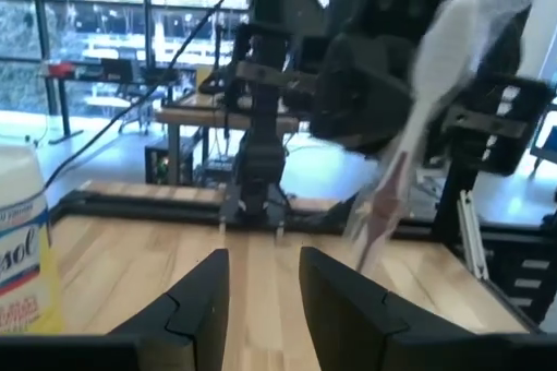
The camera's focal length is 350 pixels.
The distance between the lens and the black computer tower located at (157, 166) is 95 in.
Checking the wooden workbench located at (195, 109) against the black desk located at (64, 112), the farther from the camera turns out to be the black desk.
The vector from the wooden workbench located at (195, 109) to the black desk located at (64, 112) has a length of 128 in.
